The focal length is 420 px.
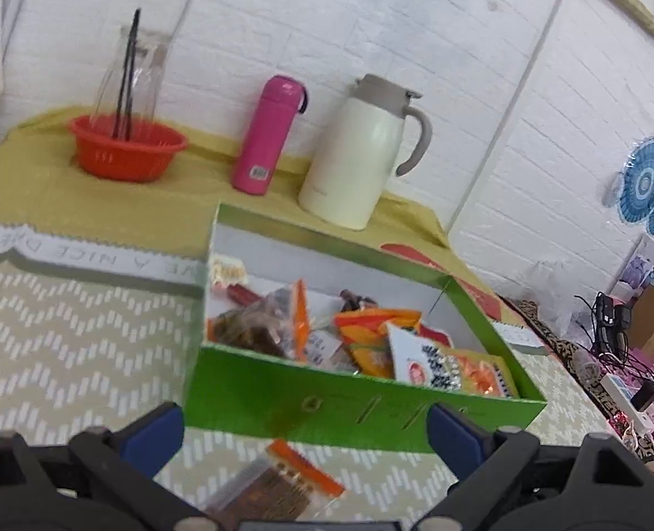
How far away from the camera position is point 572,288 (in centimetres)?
103.8

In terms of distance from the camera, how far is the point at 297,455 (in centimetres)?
24.1

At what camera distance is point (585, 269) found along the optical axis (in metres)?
1.160

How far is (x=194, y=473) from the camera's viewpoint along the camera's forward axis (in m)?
0.205

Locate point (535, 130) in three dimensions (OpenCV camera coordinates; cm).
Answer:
(48.3, -32.3, 84.7)

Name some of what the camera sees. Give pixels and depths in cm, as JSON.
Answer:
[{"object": "pink flask", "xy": [271, 136], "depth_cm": 63.3}, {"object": "green box", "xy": [363, 410], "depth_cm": 24.9}, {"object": "cream jug", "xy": [360, 153], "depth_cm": 65.2}, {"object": "white packet", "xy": [419, 360], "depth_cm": 28.8}, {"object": "red basket", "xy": [129, 150], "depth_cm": 47.7}]

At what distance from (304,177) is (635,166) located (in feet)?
3.398

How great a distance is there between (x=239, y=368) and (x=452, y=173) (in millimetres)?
758

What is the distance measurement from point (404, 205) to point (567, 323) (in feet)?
1.727

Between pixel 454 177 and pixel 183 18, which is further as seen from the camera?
pixel 454 177

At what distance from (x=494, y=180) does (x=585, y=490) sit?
92.4 cm

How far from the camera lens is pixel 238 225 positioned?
0.394 metres

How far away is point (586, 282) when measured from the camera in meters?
1.198

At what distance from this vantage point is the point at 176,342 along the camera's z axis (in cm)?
29.3

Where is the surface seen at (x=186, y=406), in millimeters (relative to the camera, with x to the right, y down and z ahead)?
(-83, 81, 224)

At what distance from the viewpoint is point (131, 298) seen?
0.316 meters

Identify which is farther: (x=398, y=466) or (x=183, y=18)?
(x=183, y=18)

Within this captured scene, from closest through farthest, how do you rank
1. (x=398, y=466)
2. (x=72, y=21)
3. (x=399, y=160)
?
1. (x=398, y=466)
2. (x=72, y=21)
3. (x=399, y=160)
